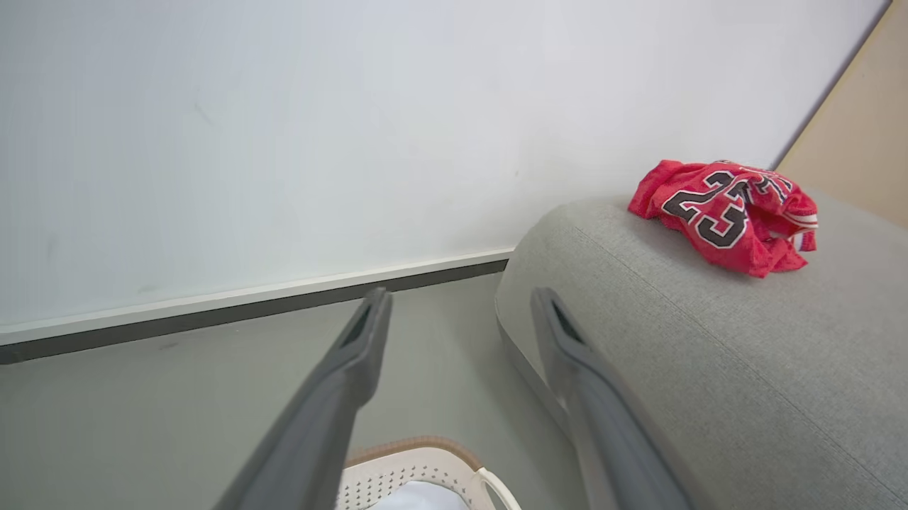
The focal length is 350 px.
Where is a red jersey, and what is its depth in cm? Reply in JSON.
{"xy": [716, 213], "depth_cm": 37.0}
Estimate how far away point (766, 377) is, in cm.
31.9
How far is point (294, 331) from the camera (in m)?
0.641
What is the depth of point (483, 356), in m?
0.689
